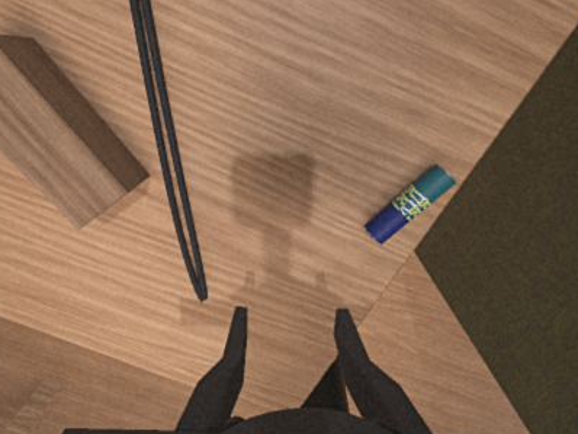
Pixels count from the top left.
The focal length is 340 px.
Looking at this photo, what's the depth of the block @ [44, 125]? approximately 14.7 cm
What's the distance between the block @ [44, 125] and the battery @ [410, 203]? approximately 18.4 cm
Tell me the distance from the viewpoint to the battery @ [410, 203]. approximately 18.1 cm
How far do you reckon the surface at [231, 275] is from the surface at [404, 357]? approximately 120.4 cm
